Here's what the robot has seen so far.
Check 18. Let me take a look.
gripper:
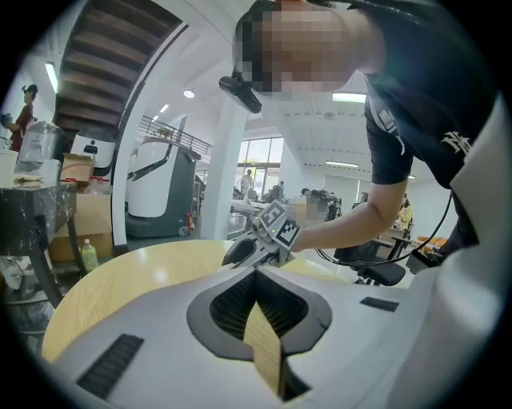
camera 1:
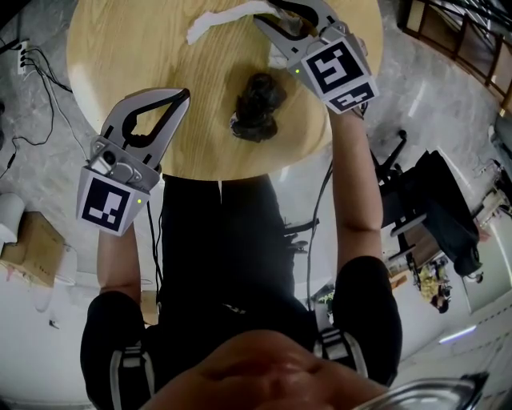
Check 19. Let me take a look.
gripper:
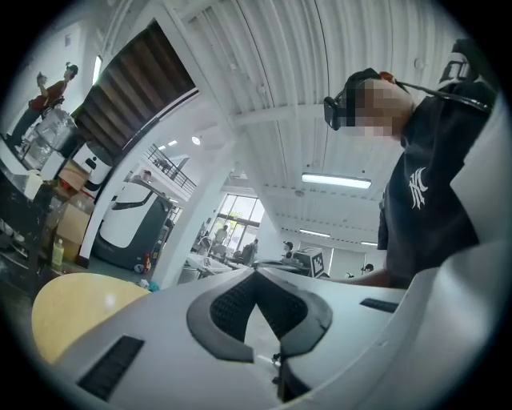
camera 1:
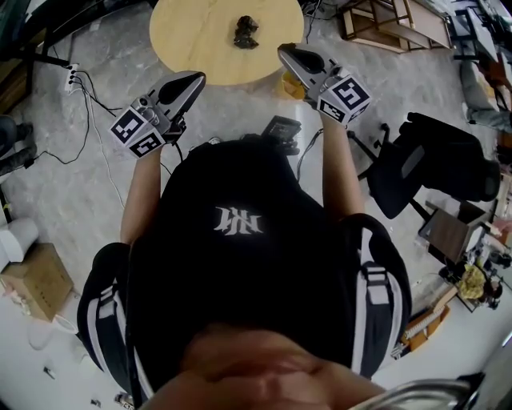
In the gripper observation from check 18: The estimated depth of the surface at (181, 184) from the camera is 1.21 m.
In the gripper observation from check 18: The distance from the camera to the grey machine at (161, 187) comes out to 1.02 m.
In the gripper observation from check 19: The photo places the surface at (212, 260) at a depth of 1.85 m.
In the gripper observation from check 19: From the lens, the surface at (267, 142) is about 2.01 m away.
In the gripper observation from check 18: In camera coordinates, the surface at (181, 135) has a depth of 5.41 m.
